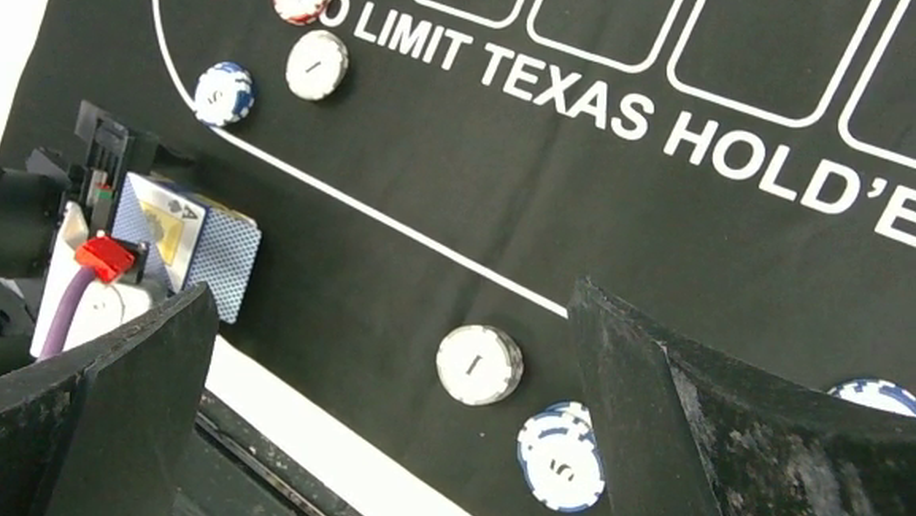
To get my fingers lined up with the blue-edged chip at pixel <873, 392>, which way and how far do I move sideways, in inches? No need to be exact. 8 in right
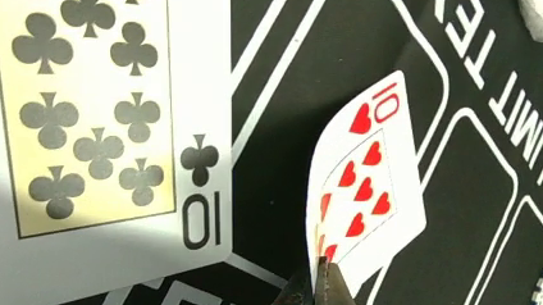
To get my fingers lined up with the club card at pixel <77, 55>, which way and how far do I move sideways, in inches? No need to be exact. 2 in left
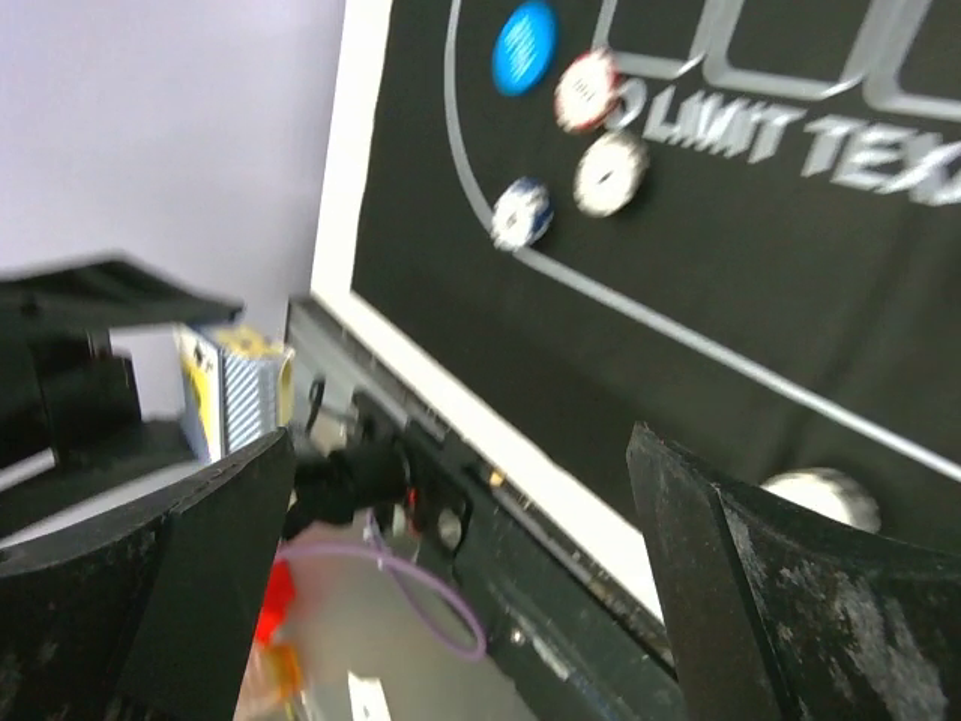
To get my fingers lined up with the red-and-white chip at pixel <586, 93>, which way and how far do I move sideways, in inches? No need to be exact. 3 in right
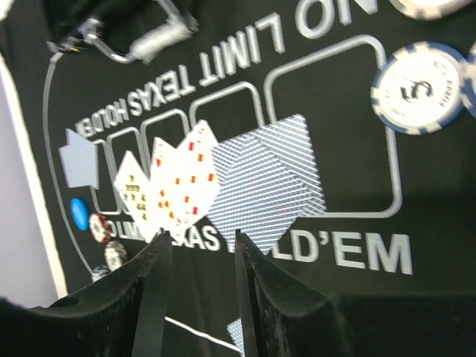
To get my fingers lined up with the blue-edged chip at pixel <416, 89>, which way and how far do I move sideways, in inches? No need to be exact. 4 in right
